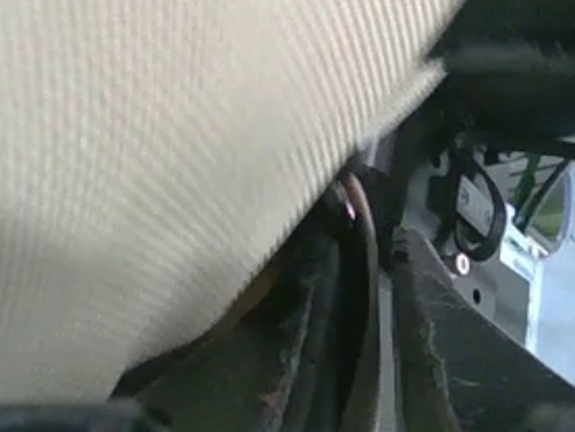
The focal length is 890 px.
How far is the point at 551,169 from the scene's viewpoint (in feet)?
1.44

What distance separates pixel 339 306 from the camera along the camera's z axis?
11.6 cm

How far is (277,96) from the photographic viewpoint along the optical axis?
8.5cm

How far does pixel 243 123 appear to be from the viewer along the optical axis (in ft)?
0.28

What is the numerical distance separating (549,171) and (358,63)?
1.217ft

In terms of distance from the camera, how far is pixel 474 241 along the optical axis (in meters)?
0.36

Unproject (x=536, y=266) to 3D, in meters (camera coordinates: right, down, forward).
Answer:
(0.117, 0.024, 0.412)

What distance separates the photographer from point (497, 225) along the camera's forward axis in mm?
378

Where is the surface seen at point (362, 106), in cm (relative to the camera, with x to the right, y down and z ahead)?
(0.8, -1.1, 9.1)

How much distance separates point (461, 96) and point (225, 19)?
296mm

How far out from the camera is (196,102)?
0.263ft

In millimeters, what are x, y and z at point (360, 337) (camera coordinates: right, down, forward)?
(10, 16, 121)

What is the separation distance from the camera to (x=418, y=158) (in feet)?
1.14

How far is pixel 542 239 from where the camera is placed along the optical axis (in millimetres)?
421
